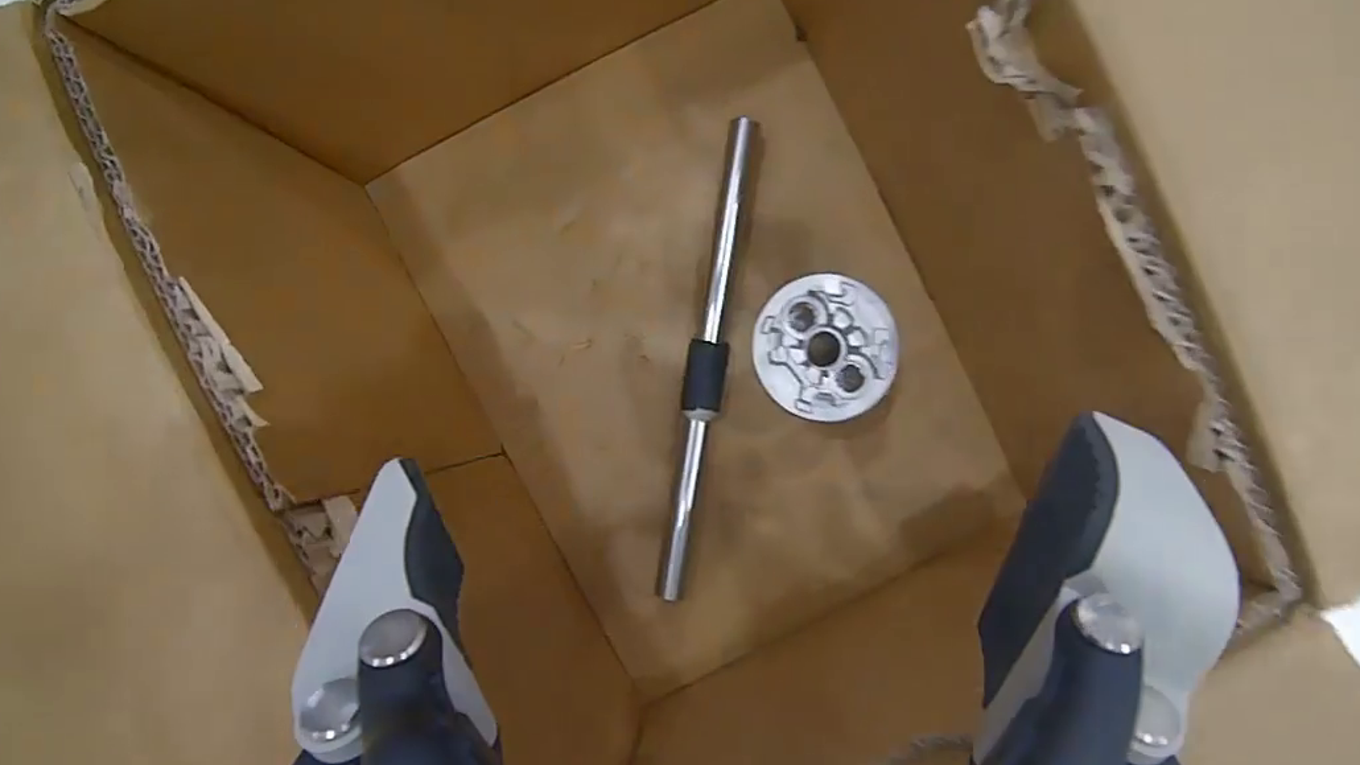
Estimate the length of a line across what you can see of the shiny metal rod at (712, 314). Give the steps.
Physical span ≈ 22.6 cm
Opposite edges: (674, 600), (740, 117)
Span in the image = √((740 - 674)² + (600 - 117)²) = 487 px
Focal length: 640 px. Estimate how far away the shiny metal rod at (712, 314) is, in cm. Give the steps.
Depth = focal length · physical span / span in the image = 640 · 22.6 / 487 = 29.7 cm
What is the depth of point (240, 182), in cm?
20.4
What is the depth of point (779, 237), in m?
0.306
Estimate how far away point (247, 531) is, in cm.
14.9
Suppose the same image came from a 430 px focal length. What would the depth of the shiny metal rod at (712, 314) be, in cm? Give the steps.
Depth = focal length · physical span / span in the image = 430 · 22.6 / 487 = 20.0 cm
